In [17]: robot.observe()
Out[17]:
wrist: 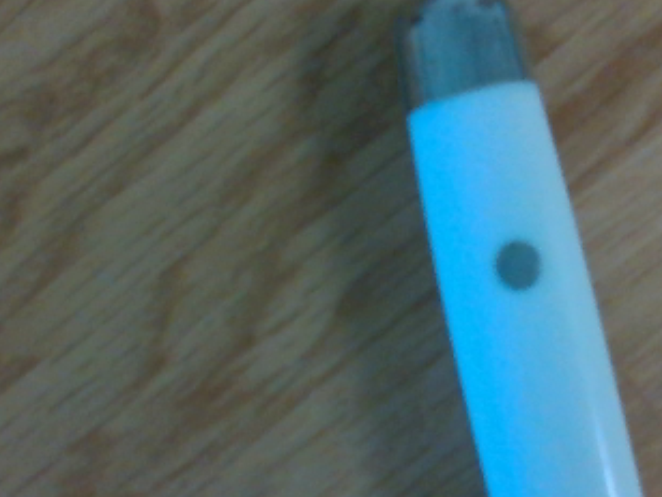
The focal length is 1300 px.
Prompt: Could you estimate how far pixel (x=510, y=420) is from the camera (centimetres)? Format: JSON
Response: {"value_cm": 13.5}

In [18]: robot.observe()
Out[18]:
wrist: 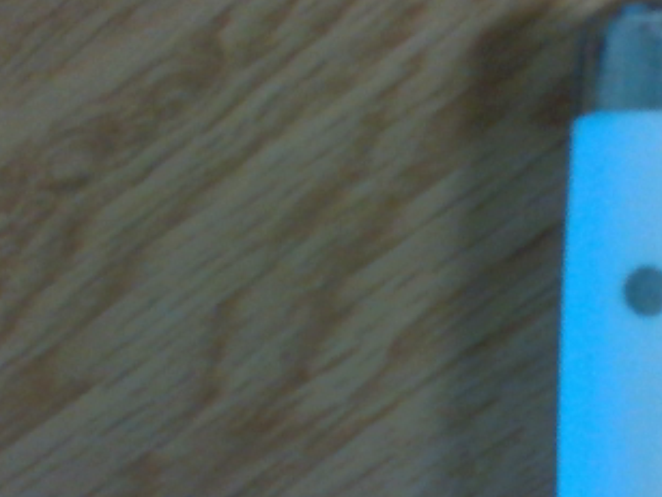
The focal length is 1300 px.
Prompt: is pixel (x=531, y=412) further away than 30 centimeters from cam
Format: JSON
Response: {"value": false}

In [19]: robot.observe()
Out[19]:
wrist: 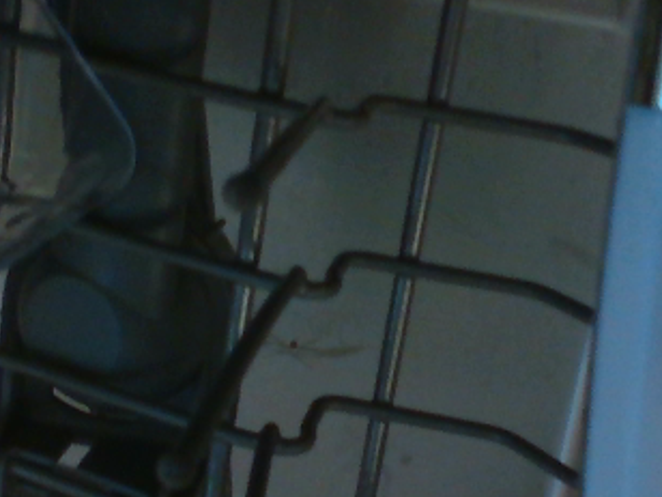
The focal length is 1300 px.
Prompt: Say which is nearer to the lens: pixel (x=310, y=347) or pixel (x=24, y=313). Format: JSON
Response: {"value": "pixel (x=24, y=313)"}

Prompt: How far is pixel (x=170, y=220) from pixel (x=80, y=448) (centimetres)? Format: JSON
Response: {"value_cm": 5.9}

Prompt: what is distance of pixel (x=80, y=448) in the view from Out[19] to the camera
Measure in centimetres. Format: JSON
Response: {"value_cm": 29.1}

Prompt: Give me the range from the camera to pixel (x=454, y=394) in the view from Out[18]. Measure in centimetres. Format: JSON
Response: {"value_cm": 14.8}

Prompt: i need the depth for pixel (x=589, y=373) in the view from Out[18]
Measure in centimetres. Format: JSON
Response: {"value_cm": 13.5}

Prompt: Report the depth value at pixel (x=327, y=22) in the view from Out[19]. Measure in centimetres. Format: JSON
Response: {"value_cm": 64.5}

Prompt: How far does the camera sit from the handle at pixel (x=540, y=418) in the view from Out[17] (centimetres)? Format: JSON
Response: {"value_cm": 13.4}

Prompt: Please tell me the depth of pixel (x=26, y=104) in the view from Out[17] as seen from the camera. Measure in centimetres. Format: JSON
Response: {"value_cm": 14.9}

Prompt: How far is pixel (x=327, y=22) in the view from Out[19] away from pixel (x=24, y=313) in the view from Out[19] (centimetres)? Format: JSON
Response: {"value_cm": 39.0}

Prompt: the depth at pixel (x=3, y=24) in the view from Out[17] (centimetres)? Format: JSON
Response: {"value_cm": 15.0}

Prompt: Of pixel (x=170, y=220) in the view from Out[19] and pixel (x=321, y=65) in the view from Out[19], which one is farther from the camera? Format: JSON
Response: {"value": "pixel (x=321, y=65) in the view from Out[19]"}

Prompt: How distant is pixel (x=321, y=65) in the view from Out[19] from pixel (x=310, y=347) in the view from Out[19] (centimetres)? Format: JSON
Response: {"value_cm": 14.2}

